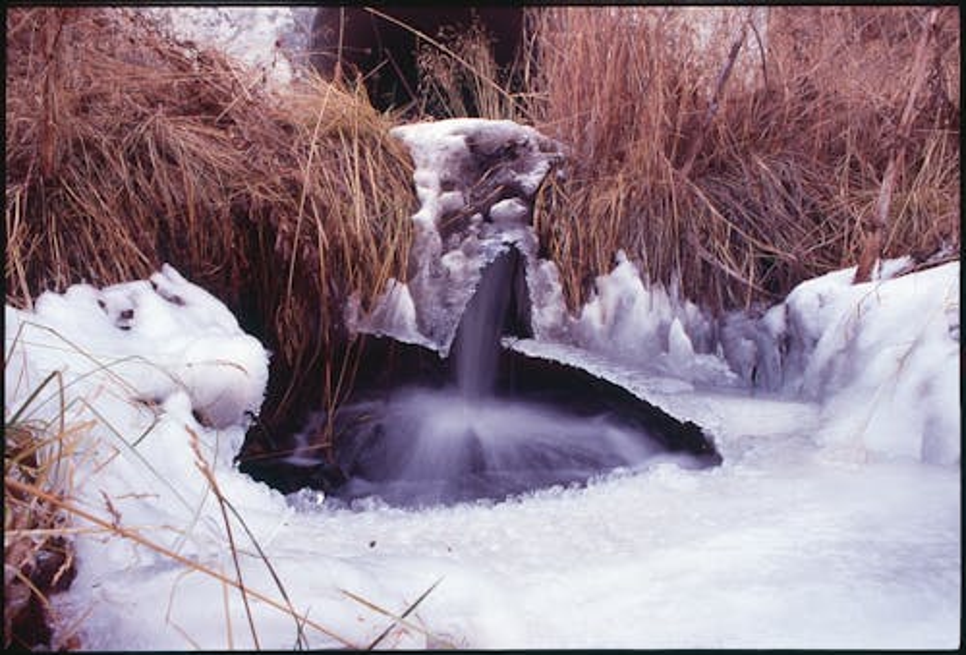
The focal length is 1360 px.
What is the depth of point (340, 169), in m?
2.733
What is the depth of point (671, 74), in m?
2.992
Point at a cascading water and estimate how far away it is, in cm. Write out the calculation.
Location: (482, 375)
Edges: (458, 120), (497, 499)
Apparent size = √((497 − 458)² + (499 − 120)²) = 381 px
Physical size ≈ 74.9 cm
Distance = focal length × physical size / apparent size = 1360 × 74.9 / 381 = 267.4 cm
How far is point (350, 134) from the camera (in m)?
2.804
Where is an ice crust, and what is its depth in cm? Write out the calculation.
Location: (482, 232)
Edges: (426, 344), (505, 120)
Apparent size = √((505 − 426)² + (344 − 120)²) = 238 px
Physical size ≈ 50.0 cm
Distance = focal length × physical size / apparent size = 1360 × 50.0 / 238 = 285.7 cm
